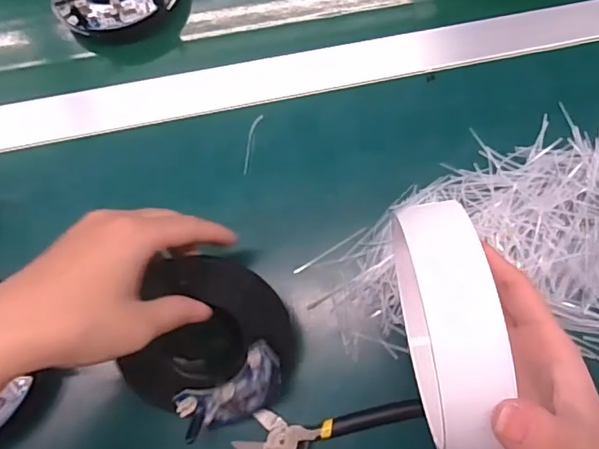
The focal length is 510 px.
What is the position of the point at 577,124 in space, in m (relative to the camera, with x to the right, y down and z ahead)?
(0.214, -0.077, 0.356)

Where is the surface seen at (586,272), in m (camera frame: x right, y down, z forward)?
(0.196, 0.033, 0.325)

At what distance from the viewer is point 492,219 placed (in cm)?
33.9

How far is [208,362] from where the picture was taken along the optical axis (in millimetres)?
317

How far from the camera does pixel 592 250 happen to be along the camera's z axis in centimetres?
32.9

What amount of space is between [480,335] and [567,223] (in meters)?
0.205

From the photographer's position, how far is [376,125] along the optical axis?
0.384 meters

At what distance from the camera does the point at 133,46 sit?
1.461 feet

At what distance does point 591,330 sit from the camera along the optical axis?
0.316m

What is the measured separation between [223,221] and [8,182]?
15.7 cm

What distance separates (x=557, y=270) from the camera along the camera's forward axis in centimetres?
32.6

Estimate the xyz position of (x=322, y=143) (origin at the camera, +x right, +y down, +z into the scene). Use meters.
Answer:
(0.019, -0.063, 0.383)

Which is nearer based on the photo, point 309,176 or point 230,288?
point 230,288

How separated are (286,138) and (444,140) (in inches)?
4.72

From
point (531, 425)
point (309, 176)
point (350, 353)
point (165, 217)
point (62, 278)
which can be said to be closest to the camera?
point (531, 425)

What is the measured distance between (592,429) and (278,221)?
0.757 ft

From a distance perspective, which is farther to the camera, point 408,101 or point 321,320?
point 408,101

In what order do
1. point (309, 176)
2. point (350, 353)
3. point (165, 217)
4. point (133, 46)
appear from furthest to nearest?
1. point (133, 46)
2. point (309, 176)
3. point (350, 353)
4. point (165, 217)

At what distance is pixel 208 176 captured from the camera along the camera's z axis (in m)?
0.379

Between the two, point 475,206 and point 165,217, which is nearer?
point 165,217

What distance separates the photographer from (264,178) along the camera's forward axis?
37.6 cm

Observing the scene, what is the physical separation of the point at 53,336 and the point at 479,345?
180 millimetres

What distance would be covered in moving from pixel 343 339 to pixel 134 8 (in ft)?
1.008
